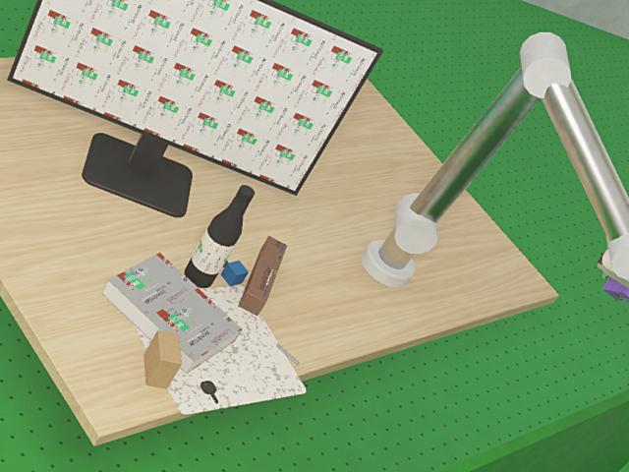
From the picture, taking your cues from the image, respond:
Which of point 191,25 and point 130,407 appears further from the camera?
point 191,25

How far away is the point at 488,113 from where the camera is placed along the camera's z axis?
93.50 inches

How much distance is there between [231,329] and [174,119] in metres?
0.445

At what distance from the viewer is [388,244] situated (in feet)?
8.470

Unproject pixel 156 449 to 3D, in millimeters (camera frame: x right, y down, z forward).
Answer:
(-364, 493, 2841)

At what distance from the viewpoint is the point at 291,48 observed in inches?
90.09

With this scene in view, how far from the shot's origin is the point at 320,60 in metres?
2.303

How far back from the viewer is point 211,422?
298.0cm

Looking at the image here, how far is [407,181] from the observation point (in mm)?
2939

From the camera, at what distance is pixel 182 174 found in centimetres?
254.4

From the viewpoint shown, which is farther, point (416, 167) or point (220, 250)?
point (416, 167)

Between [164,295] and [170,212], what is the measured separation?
0.269 m

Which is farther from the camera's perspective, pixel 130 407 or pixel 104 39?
pixel 104 39

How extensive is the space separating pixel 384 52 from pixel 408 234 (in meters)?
2.351

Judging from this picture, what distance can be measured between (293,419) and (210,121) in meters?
1.003

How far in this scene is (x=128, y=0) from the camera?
2233 millimetres

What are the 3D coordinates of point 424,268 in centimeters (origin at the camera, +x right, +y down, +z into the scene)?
(24.1, 7.2, 271.1)
